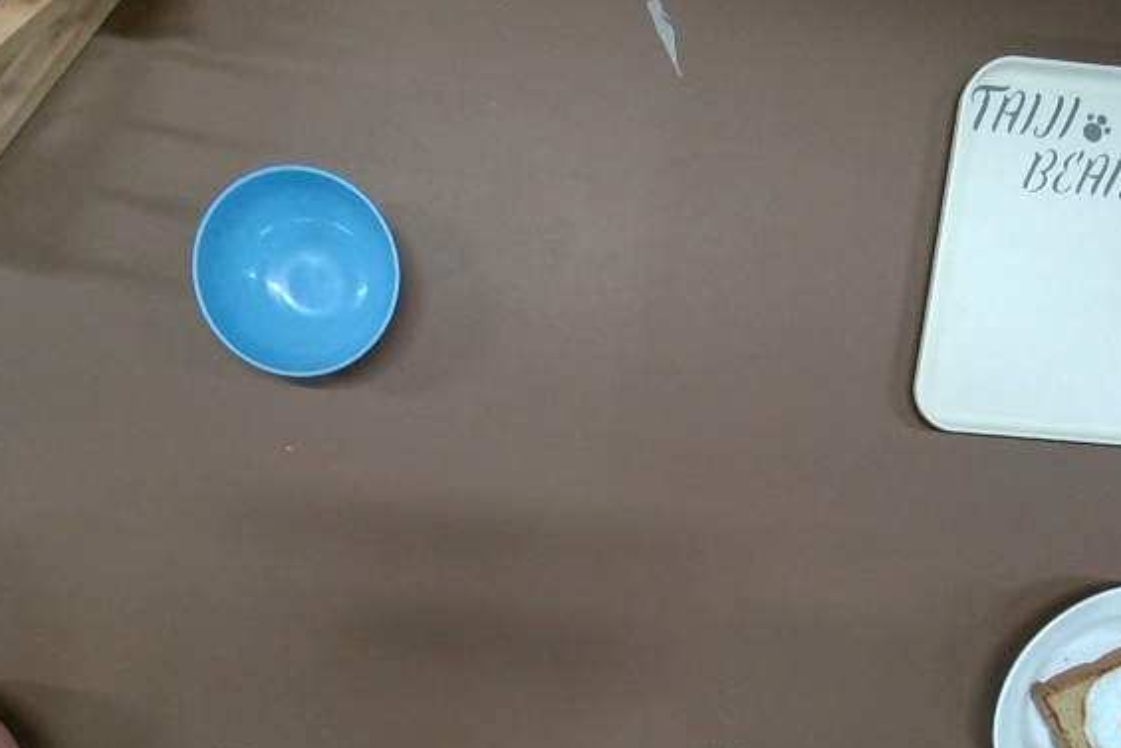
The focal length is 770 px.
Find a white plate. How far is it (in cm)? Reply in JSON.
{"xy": [1116, 618], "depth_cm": 59.3}
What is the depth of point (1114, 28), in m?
0.541
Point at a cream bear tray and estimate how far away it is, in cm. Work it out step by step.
Pixel: (1040, 342)
Endpoints: (1036, 438), (1066, 62)
Size in the image = √((1066 − 1036)² + (438 − 62)²) = 377 px
Real size ≈ 26.8 cm
Depth = focal length × real size ÷ size in the image = 770 × 26.8 ÷ 377 = 54.7 cm
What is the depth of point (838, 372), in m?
0.574
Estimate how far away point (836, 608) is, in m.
0.603
